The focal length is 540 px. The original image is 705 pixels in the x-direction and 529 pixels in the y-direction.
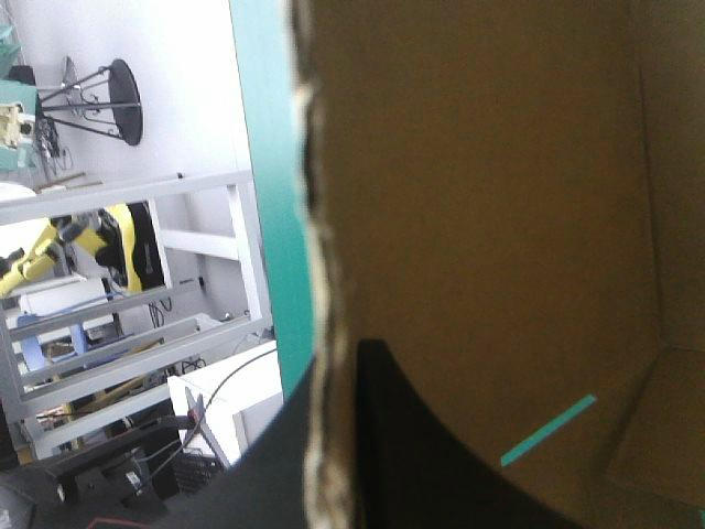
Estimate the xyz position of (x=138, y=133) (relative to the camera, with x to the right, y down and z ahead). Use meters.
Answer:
(-1.166, -0.577, 3.044)

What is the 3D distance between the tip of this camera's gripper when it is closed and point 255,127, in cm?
45.8

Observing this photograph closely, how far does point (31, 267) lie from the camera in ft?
9.72

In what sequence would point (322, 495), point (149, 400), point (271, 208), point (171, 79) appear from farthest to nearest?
point (171, 79) → point (149, 400) → point (271, 208) → point (322, 495)

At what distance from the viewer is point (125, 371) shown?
195.9 centimetres

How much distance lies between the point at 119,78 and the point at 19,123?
23.65 inches

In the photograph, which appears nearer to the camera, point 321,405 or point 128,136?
point 321,405

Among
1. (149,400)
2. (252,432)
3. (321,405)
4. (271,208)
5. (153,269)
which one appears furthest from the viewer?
(153,269)

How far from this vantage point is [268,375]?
169.1 cm

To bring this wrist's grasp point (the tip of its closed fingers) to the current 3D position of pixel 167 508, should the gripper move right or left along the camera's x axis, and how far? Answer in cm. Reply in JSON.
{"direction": "left", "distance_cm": 48.7}

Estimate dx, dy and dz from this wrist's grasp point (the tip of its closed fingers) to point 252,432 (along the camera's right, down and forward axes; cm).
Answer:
(-26.1, 50.0, 137.1)

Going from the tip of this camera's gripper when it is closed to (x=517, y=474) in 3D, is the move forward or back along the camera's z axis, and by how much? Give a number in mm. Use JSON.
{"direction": "forward", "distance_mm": 58}

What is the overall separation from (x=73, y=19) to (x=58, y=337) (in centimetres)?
206.7

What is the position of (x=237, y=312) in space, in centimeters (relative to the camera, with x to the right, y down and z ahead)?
(-59.3, 40.0, 291.3)

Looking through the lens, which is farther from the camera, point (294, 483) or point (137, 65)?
point (137, 65)

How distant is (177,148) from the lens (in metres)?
2.74

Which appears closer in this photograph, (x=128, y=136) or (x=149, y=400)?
(x=149, y=400)

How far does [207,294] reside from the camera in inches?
125.60

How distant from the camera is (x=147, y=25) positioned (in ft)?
8.88

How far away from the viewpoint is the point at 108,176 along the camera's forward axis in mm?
3601

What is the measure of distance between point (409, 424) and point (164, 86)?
2.88 metres

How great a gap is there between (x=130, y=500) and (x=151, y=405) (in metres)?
0.67

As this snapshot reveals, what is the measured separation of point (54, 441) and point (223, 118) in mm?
1380

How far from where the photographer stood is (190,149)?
8.712 feet

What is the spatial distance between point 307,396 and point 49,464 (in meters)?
1.63

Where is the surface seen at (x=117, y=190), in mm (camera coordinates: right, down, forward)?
(-848, -175, 2013)

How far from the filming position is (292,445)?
0.08 m
